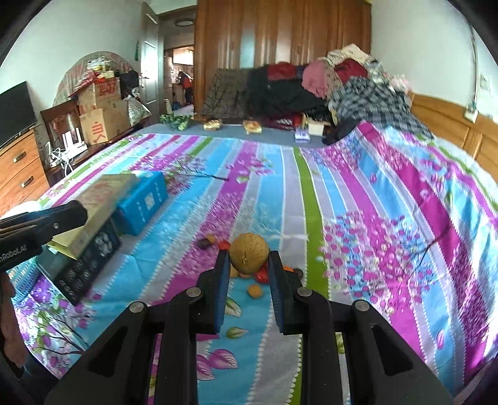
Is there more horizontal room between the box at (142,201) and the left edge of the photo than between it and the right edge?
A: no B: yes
A
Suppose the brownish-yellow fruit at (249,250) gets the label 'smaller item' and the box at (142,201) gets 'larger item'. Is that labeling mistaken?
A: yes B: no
B
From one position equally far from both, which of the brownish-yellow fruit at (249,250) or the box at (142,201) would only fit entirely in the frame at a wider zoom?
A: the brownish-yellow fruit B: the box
B
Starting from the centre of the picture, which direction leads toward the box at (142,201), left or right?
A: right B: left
B
